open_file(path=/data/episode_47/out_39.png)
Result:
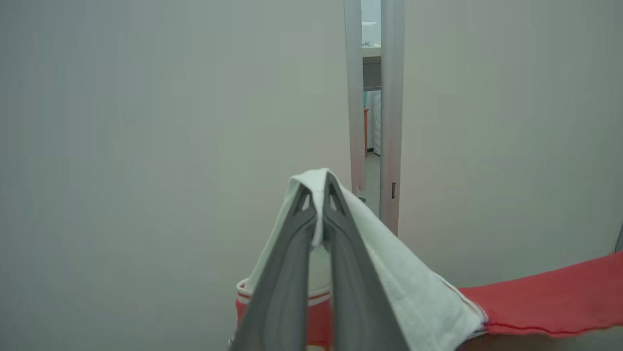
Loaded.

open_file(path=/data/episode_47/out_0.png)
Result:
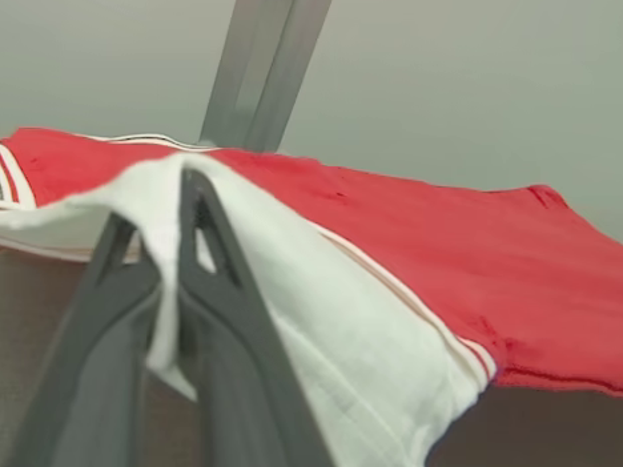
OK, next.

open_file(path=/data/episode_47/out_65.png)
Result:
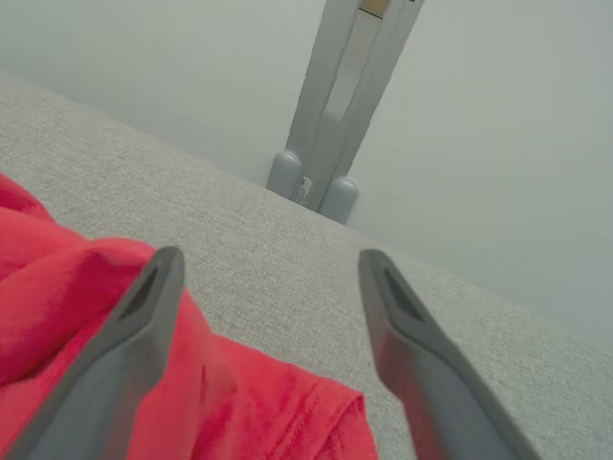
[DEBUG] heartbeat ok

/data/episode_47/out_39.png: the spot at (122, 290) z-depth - 42.8 centimetres
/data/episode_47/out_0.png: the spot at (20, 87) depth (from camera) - 62.2 centimetres
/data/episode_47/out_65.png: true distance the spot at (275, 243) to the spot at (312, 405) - 12.5 centimetres
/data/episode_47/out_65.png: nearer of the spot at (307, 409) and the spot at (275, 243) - the spot at (307, 409)
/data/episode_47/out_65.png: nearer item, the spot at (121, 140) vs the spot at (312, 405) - the spot at (312, 405)
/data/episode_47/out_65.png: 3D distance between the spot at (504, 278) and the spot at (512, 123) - 22.2 centimetres
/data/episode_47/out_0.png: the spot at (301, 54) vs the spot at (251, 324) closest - the spot at (251, 324)
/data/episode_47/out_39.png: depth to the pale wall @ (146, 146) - 38.0 centimetres
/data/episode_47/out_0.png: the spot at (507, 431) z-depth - 30.2 centimetres
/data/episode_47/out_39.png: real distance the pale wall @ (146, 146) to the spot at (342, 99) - 33.9 centimetres
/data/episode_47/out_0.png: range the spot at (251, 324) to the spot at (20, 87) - 63.8 centimetres
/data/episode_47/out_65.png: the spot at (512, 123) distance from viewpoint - 51.4 centimetres
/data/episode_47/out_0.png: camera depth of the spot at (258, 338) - 7.6 centimetres
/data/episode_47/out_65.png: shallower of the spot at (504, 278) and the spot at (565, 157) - the spot at (565, 157)
